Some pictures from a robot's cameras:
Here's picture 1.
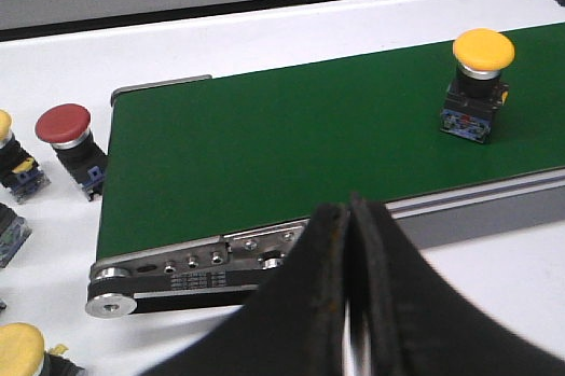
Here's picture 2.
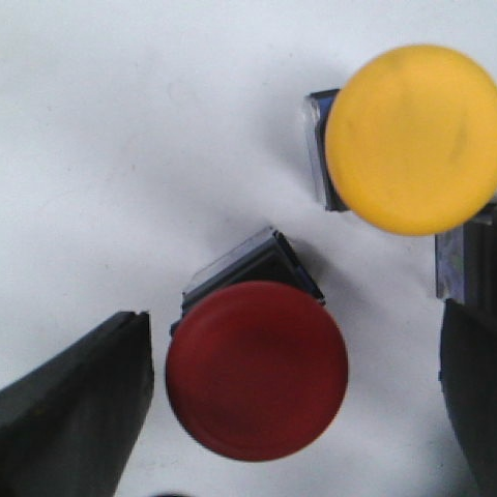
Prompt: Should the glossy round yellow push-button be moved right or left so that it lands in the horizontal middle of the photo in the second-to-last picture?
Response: Right.

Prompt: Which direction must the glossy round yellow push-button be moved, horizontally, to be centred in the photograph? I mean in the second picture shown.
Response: Left.

